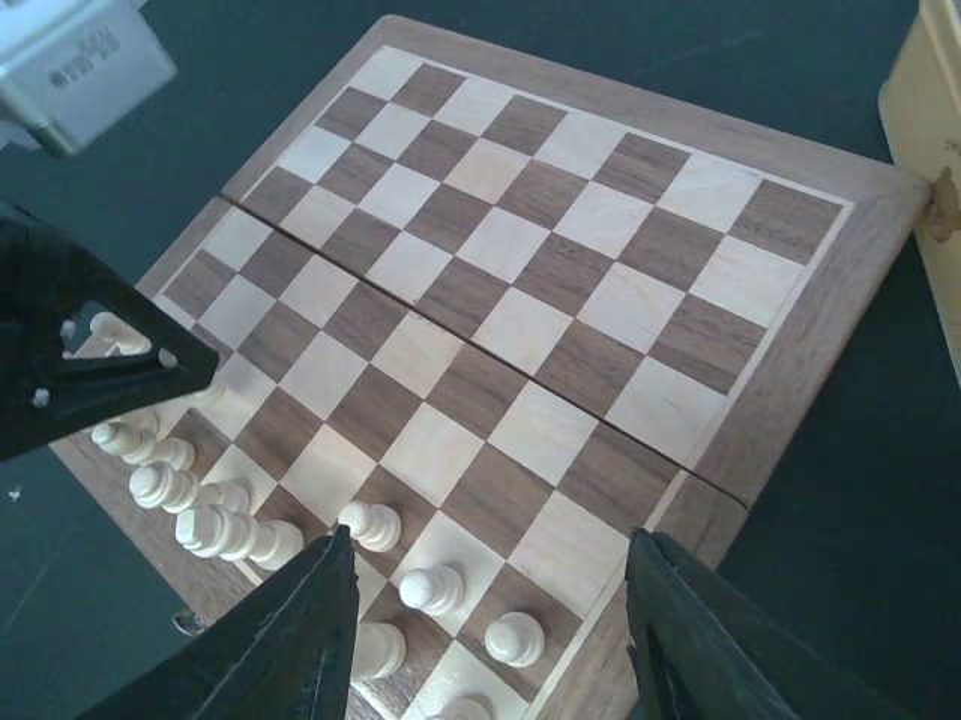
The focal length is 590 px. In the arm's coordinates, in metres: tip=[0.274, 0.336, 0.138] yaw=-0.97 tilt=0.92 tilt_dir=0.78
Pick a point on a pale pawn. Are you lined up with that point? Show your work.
Pale pawn: at (376, 524)
Where the gripper would land if lowered straight down: (564, 605)
Error right in the image: about -0.062 m
Error up in the image: about 0.025 m
Image right, in the arm's axes = (cos(yaw), sin(yaw)) = (cos(-0.97), sin(-0.97)) = (0.565, -0.825)
Image up, in the arm's axes = (-sin(yaw), cos(yaw)) = (0.825, 0.565)
Move = error right * image right + error up * image up = -0.062 * (0.565, -0.825) + 0.025 * (0.825, 0.565) = (-0.014, 0.065) m
Target = tip + move = (0.274, 0.336) + (-0.014, 0.065) = (0.260, 0.401) m
Length of the move = sqrt((-0.014)^2 + 0.065^2) = 0.066 m
Lined up (within 0.02 m)? 0.066 >= 0.02, so no
